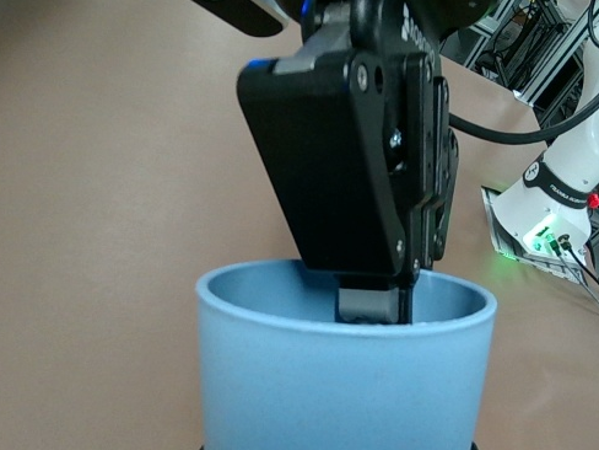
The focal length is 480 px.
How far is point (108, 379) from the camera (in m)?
0.46
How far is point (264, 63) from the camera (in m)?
0.12
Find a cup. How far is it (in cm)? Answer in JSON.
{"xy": [338, 426], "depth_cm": 9.9}
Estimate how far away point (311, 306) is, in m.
0.16
